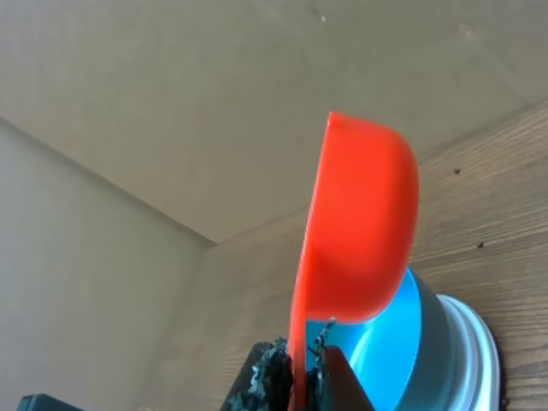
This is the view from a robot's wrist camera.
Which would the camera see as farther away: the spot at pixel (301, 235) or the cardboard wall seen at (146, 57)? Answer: The spot at pixel (301, 235).
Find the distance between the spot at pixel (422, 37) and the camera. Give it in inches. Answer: 17.6 inches.
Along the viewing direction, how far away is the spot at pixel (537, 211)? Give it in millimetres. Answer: 394 millimetres.
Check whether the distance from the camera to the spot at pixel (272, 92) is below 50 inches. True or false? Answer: True.
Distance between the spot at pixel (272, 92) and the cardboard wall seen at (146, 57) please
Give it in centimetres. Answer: 17.2 centimetres.
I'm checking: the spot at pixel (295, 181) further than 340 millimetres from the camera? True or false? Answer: True.
